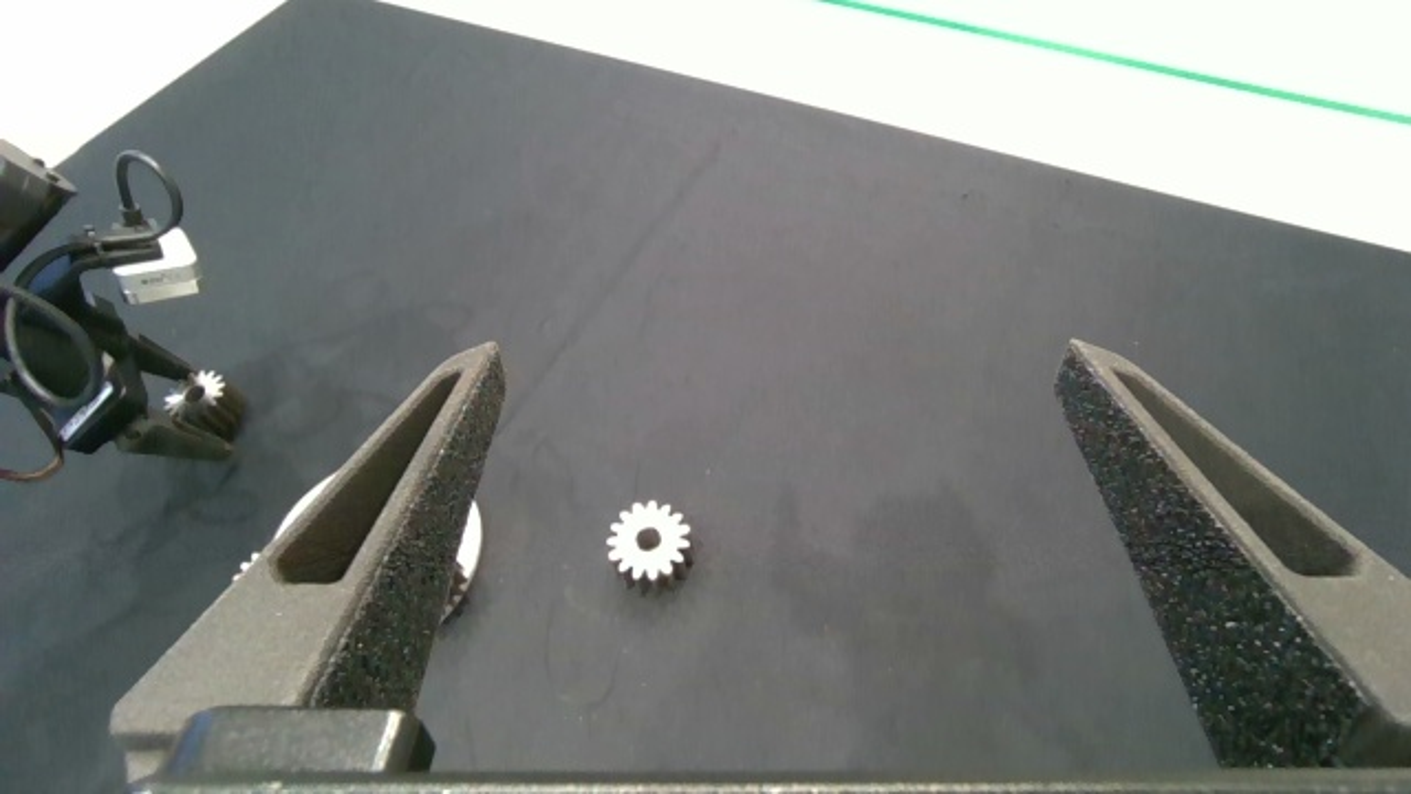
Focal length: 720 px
Query: Quick check: width of the smaller gear at column 649, row 541?
[A] 2 in
[B] 8 in
[C] 4 in
Result: [A] 2 in
